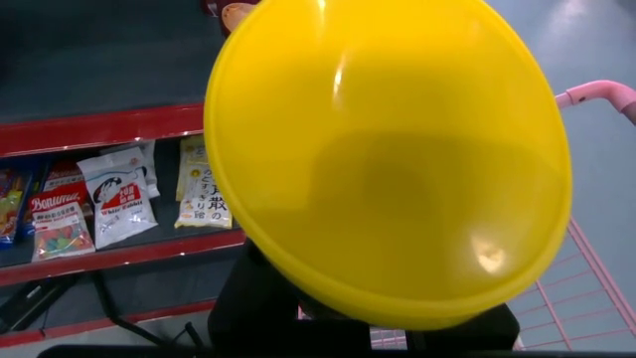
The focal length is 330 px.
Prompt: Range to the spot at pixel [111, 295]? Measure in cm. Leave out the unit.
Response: 108.4

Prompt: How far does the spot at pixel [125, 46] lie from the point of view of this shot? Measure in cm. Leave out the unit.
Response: 47.0

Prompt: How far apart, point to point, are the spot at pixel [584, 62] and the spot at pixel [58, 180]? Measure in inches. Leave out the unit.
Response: 106.0

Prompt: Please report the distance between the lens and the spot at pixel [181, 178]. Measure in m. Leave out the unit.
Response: 0.816

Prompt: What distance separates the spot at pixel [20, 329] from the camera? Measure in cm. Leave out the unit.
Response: 102.8

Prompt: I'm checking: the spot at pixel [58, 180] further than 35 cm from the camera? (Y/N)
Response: Y

